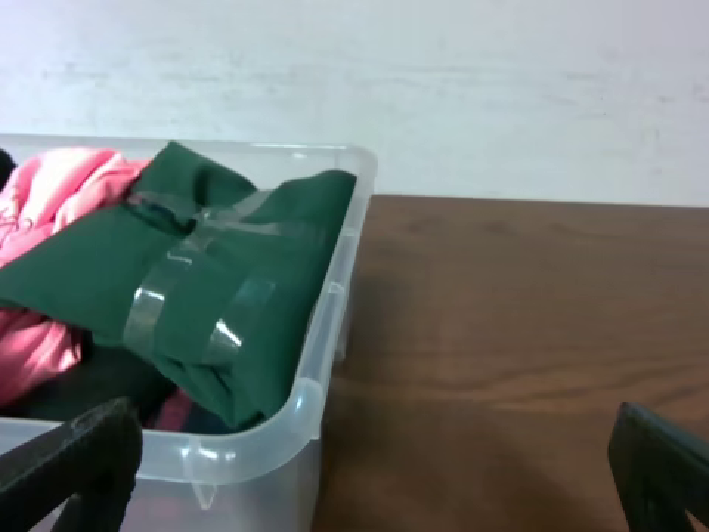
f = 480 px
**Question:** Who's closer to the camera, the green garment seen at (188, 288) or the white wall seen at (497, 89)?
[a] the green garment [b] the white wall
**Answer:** a

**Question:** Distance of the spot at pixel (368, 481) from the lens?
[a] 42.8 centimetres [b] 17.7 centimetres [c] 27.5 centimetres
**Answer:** c

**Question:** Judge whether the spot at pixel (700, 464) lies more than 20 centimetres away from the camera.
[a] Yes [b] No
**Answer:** b

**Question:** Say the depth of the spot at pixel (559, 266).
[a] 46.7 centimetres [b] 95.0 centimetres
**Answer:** a

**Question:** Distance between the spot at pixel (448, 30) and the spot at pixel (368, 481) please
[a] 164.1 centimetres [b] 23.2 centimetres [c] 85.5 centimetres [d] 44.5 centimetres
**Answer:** d

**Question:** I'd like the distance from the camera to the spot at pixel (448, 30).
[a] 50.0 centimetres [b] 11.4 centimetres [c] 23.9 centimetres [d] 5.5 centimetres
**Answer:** a

